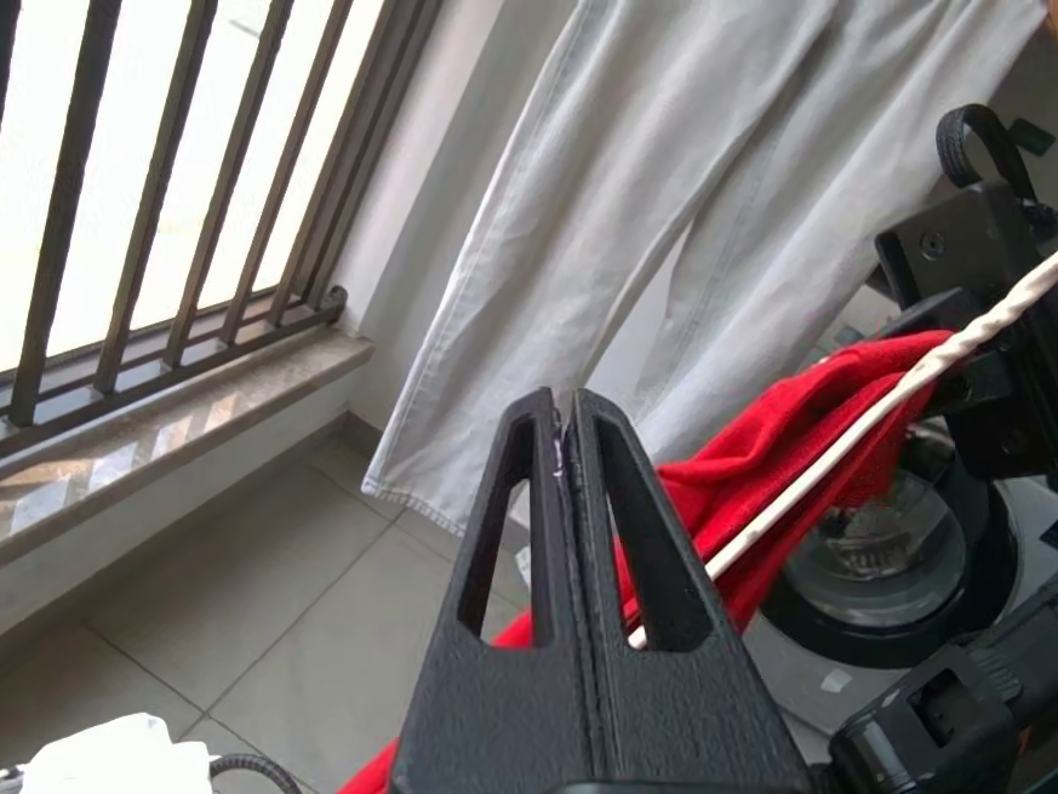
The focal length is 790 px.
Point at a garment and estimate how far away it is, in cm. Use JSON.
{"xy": [728, 119], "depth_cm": 73.8}
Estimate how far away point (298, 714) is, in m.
1.185
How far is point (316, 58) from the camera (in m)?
1.067
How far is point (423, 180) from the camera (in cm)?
139.0
